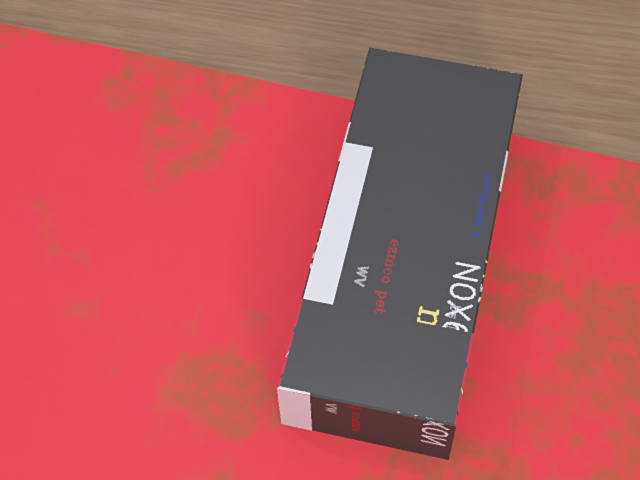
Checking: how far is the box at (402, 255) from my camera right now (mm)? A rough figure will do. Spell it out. four hundred seventy-eight millimetres
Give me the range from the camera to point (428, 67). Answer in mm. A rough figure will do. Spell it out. five hundred twenty-three millimetres
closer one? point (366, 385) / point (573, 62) point (366, 385)
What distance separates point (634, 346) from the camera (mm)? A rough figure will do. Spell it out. four hundred ninety-nine millimetres
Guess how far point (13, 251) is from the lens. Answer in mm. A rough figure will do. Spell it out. five hundred twenty-six millimetres
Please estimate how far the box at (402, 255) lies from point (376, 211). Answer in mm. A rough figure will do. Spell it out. twenty-three millimetres
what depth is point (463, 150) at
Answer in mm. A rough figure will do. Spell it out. five hundred two millimetres
